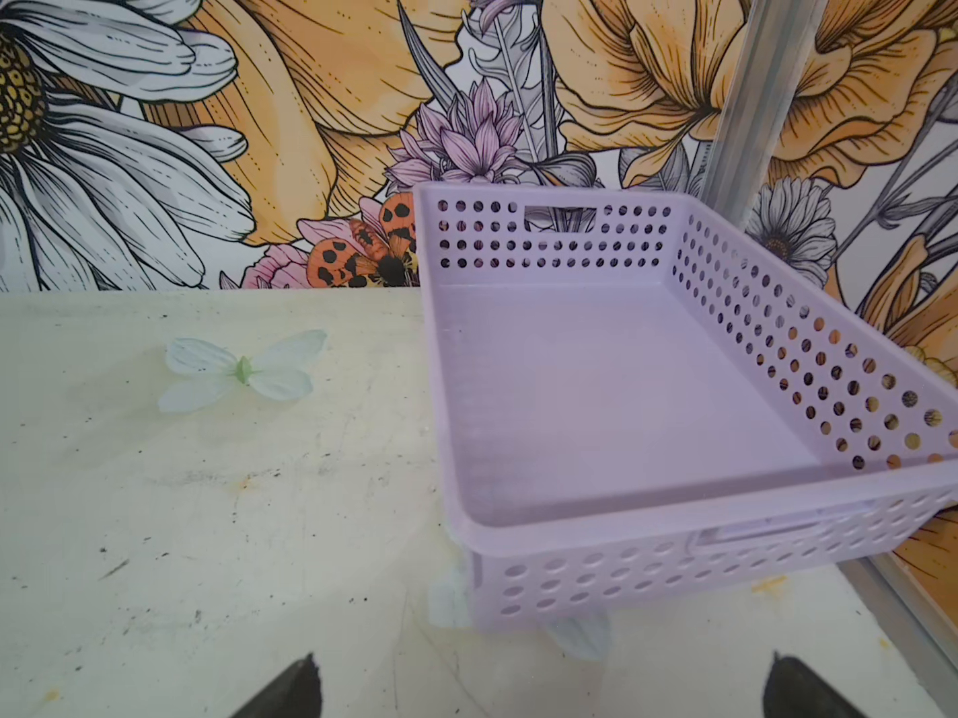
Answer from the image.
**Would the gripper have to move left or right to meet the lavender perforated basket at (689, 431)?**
right

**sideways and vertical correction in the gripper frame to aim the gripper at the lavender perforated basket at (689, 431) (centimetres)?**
right by 10.0 cm and down by 5.5 cm

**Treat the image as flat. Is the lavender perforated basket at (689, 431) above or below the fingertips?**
above

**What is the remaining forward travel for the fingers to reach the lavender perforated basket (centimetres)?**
20.8 cm

